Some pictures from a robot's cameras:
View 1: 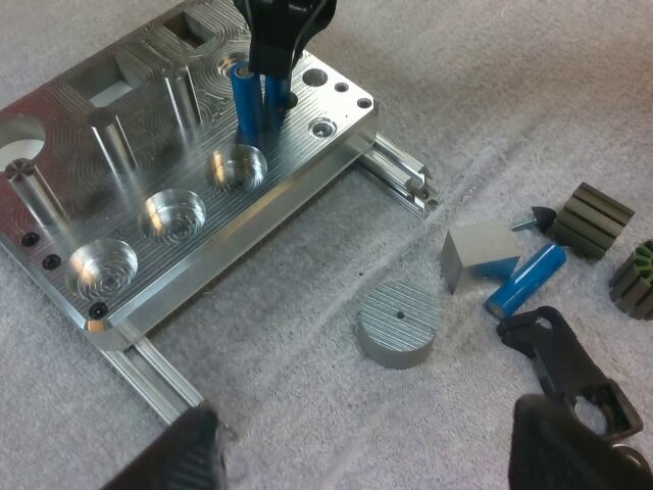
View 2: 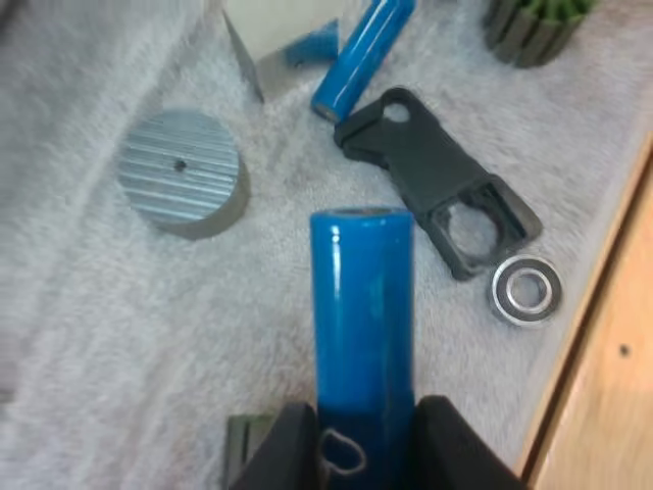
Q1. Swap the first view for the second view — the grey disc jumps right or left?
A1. left

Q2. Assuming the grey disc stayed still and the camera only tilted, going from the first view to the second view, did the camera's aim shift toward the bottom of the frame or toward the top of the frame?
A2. toward the bottom of the frame

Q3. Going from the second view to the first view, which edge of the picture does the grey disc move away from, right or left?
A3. left

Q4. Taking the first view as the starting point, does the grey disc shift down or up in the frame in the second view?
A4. up

